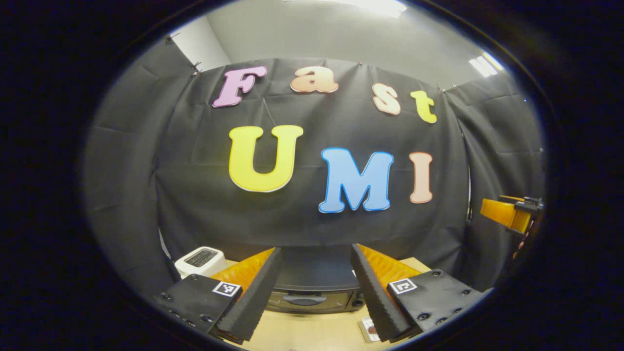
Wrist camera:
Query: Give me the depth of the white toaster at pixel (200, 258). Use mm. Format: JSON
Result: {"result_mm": 410}
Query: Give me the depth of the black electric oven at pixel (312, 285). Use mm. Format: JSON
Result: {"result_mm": 343}
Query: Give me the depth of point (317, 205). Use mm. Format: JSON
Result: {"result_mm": 662}
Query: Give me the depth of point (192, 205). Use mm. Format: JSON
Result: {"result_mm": 616}
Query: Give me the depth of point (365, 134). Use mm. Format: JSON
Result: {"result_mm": 687}
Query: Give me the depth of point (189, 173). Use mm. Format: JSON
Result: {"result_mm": 616}
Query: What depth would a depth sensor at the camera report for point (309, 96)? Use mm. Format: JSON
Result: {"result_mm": 675}
